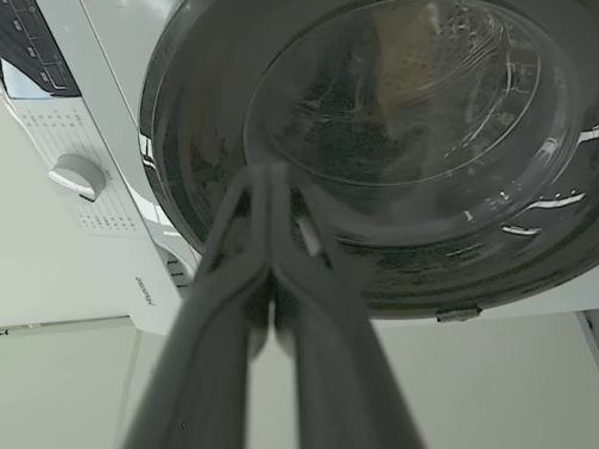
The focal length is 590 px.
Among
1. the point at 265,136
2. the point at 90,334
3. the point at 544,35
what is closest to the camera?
the point at 544,35

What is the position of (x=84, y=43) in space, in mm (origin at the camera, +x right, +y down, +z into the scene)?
(-182, -154, 474)

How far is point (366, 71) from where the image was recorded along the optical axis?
545 mm

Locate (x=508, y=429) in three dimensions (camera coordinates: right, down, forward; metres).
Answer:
(0.454, 0.444, 1.379)

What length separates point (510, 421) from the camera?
4.569 ft

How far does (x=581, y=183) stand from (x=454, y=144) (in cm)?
12.3

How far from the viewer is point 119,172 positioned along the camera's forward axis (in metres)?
0.584

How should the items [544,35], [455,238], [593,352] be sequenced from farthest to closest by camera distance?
[593,352], [455,238], [544,35]

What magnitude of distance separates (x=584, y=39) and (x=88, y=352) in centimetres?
154.2

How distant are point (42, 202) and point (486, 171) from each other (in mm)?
1131

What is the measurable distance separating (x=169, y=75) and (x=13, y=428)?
139.0 cm

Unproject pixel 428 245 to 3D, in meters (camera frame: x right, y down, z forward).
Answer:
(0.140, 0.021, 0.664)

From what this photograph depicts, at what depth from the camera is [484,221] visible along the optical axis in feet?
2.135

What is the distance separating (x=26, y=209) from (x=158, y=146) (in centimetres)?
108.1

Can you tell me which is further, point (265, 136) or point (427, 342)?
point (427, 342)

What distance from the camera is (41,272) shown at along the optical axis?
1601 mm

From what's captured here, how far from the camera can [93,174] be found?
58.5 centimetres

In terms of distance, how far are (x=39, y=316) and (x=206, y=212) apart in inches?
54.73

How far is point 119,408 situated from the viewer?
1.494m

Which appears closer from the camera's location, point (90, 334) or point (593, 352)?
point (593, 352)

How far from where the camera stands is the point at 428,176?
2.098ft

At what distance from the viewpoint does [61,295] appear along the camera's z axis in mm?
1672

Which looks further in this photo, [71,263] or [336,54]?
[71,263]
